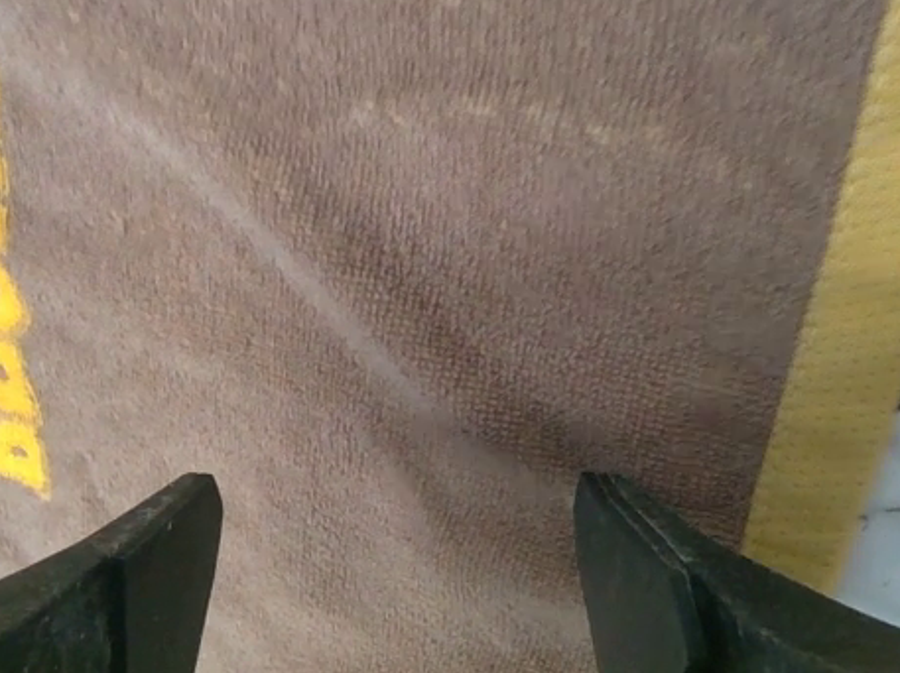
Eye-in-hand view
<question>What is the forward (approach-axis) distance from the jaw tips to the brown towel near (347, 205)?</question>
<answer>46 millimetres</answer>
